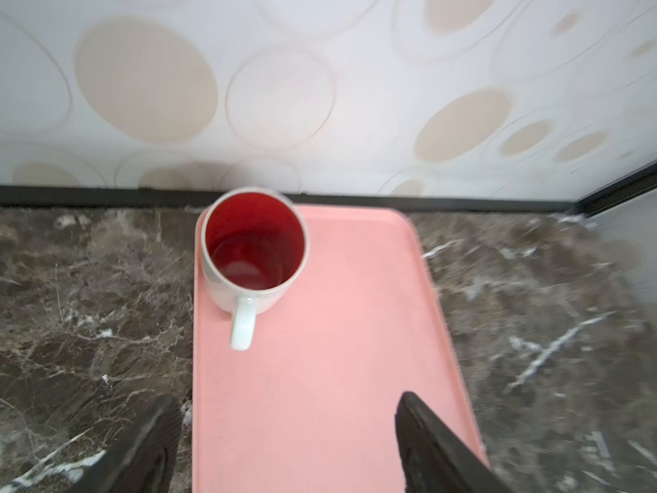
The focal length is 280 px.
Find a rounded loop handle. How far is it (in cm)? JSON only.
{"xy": [245, 314], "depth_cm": 20.6}
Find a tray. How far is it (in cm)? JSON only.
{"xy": [295, 402], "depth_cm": 25.3}
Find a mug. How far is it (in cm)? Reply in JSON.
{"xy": [239, 255], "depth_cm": 28.8}
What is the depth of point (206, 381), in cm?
23.9
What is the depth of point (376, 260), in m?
0.337
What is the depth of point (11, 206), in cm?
26.4
